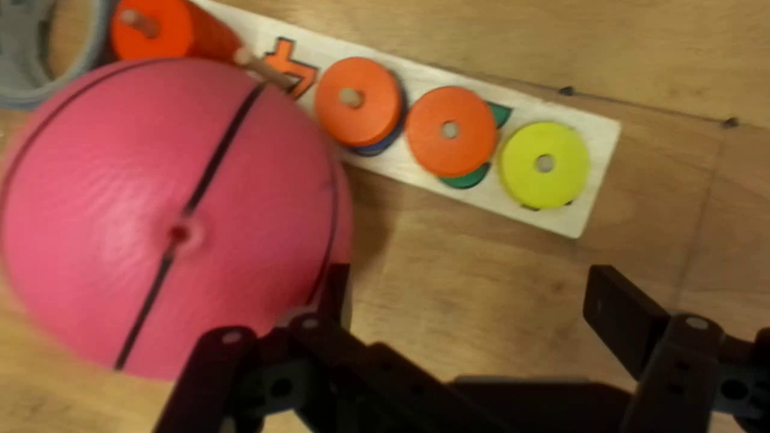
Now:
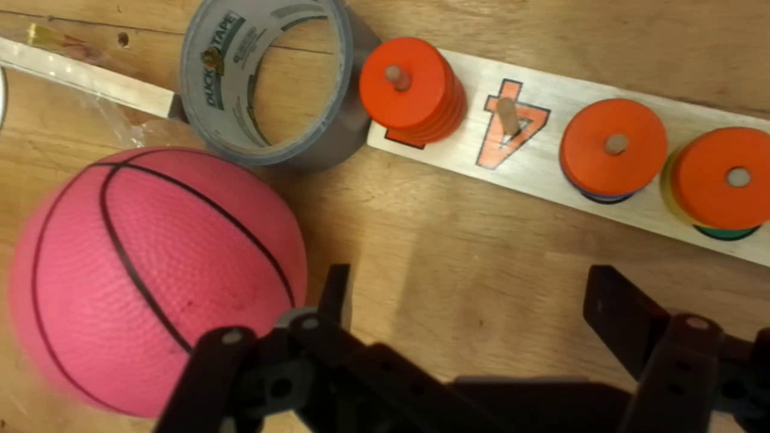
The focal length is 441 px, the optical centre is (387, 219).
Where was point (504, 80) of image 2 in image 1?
[279, 38]
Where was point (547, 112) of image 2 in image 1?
[315, 69]
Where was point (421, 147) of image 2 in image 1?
hidden
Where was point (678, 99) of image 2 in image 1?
[431, 64]
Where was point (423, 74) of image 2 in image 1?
[171, 21]
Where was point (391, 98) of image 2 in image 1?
[142, 44]
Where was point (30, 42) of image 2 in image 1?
out of view
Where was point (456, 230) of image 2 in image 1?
hidden
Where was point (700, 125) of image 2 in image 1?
[439, 86]
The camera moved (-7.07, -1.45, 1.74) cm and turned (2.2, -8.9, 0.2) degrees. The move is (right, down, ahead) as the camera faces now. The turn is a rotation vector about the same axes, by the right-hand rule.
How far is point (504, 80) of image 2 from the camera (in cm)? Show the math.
Match in image 1: (279, 38)
Lens distortion: small
Corrected for the turn = (279, 38) rotated by (-2.2, 8.9, -0.2) degrees = (350, 62)
Parallax in x = 350 - 504 = -154 px
Pixels from centre = 350 - 387 = -37 px
Depth = (focal length * move right - pixels from centre * move ahead) / parallax = (441 * (-7.07) - (-37) * 1.74) / (-154) = (-3117.87 - (-64.38)) / (-154) = -3053.49 / (-154) = 19.8 cm
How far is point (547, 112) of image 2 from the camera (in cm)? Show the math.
Match in image 1: (315, 69)
Lens distortion: small
Corrected for the turn = (315, 69) rotated by (-2.2, 8.9, -0.2) degrees = (384, 90)
Parallax in x = 384 - 547 = -163 px
Pixels from centre = 384 - 387 = -3 px
Depth = (focal length * move right - pixels from centre * move ahead) / parallax = (441 * (-7.07) - (-3) * 1.74) / (-163) = (-3117.87 - (-5.22)) / (-163) = -3112.65 / (-163) = 19.1 cm
